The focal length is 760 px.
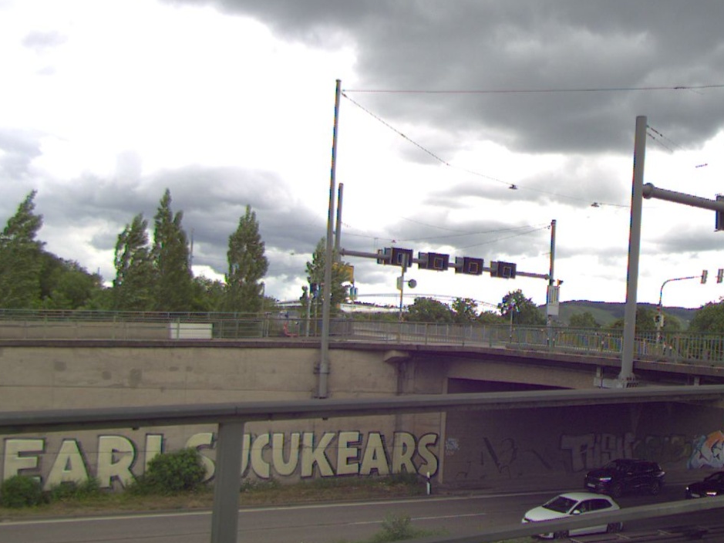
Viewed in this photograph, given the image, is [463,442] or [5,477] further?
[463,442]

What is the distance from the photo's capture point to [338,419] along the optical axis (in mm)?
35885

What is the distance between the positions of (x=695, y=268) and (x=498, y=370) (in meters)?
29.7

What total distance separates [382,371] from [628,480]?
13.3 meters

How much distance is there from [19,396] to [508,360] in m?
19.7

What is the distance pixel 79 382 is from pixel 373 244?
90.9 ft

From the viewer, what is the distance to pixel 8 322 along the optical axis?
121 feet

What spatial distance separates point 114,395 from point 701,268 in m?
43.1

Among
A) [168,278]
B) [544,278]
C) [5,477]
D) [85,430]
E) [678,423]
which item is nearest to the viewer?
[5,477]

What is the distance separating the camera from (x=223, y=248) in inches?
1830

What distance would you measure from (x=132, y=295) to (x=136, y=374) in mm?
10906

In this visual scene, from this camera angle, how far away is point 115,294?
4265 cm

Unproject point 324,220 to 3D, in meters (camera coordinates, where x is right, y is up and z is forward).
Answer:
(-1.63, 2.23, 35.72)

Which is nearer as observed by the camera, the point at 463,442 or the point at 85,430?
the point at 85,430

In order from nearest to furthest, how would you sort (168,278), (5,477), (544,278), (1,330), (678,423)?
1. (5,477)
2. (1,330)
3. (678,423)
4. (168,278)
5. (544,278)

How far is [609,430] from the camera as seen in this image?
42499mm

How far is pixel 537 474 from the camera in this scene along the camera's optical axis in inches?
1545

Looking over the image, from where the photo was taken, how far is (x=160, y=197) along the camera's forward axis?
50.3 metres

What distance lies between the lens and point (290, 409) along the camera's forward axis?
35032mm

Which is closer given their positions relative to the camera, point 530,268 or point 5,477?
point 5,477

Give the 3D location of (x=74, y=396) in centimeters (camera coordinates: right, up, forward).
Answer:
(-1132, -481, 3160)

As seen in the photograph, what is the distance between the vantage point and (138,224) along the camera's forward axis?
4365 centimetres

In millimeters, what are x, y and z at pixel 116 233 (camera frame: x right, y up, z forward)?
(-13206, 1921, 43493)
